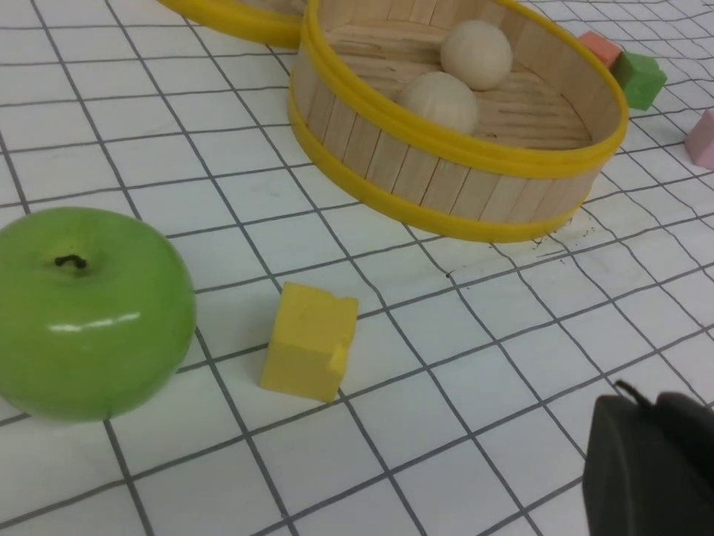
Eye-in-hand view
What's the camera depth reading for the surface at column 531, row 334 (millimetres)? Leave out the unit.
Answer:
370
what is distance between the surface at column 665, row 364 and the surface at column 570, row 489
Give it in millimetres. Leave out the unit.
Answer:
120
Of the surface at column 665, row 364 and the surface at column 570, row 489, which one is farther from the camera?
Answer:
surface at column 665, row 364
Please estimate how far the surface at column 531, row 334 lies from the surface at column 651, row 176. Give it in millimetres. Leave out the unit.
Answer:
235
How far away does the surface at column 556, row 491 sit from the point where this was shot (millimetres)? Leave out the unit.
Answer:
304
